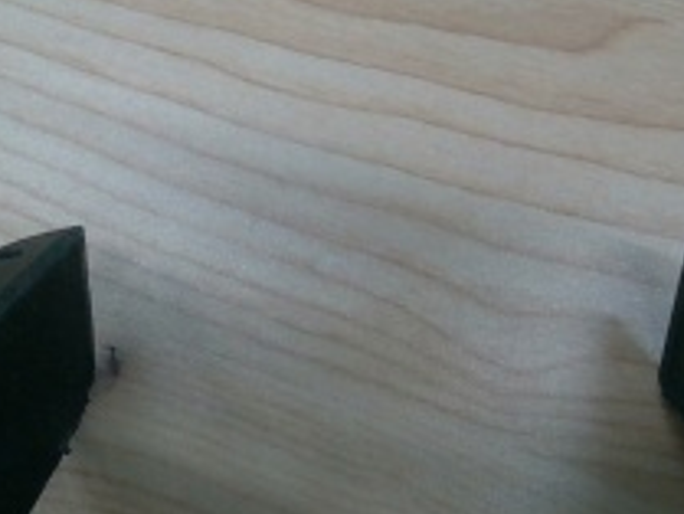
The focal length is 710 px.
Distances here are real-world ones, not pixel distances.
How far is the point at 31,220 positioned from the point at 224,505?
0.178 ft

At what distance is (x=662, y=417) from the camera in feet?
0.341

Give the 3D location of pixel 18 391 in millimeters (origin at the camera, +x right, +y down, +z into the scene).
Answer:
(-33, 14, 72)

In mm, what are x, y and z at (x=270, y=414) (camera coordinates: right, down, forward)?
(-10, 22, 101)

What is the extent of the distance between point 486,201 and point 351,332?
0.031 meters

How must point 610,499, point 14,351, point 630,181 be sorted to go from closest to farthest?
point 14,351
point 610,499
point 630,181

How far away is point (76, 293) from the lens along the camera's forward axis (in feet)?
0.277

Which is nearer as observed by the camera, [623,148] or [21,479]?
[21,479]

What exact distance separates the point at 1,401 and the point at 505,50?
0.335 ft

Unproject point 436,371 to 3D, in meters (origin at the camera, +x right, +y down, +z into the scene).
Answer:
(0.014, 0.017, 0.104)

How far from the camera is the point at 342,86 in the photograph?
125mm

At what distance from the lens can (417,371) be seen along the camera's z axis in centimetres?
10.4

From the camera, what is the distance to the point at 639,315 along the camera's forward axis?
11.0 centimetres

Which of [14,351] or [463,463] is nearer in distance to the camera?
[14,351]

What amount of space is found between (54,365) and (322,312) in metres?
0.041

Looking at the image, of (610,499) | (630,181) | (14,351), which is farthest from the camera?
(630,181)

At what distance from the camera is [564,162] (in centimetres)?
12.0

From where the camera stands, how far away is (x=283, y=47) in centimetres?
12.8

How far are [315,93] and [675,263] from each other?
6.5 centimetres

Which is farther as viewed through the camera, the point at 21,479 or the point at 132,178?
the point at 132,178

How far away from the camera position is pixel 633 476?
10.0 cm

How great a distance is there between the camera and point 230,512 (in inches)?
3.74
